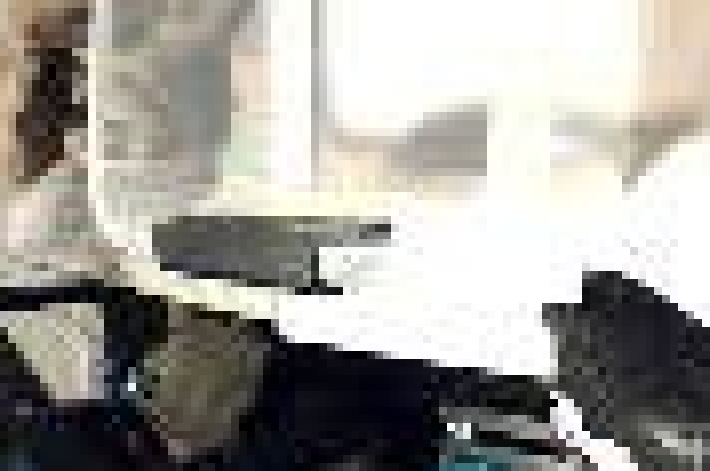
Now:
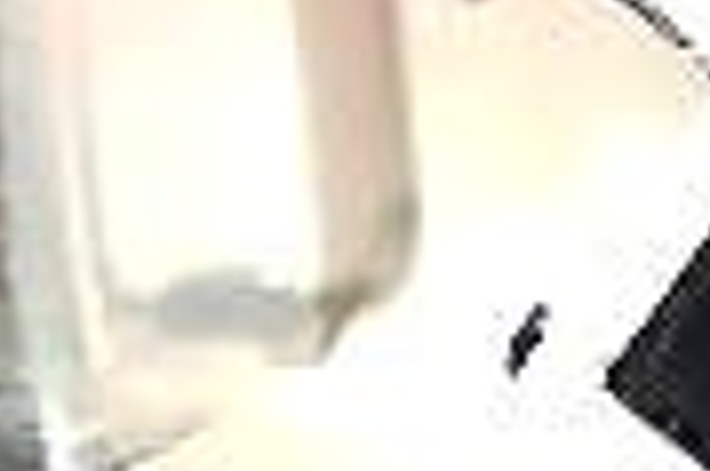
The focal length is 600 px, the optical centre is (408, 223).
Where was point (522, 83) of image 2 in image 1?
out of view
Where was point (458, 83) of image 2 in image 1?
out of view
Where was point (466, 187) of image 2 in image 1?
out of view
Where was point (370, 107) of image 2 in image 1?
out of view
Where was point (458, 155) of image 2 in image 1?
out of view
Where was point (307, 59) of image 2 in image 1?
out of view
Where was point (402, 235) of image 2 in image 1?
out of view
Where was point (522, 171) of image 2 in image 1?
out of view
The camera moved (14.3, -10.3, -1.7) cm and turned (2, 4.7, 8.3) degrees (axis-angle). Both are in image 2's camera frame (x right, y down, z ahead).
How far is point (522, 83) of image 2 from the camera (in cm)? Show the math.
Same point in image 1: out of view, so can't triangulate
Estimated depth ≈ 27.8 cm
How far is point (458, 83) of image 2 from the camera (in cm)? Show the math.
Same point in image 1: out of view, so can't triangulate
Estimated depth ≈ 29.6 cm
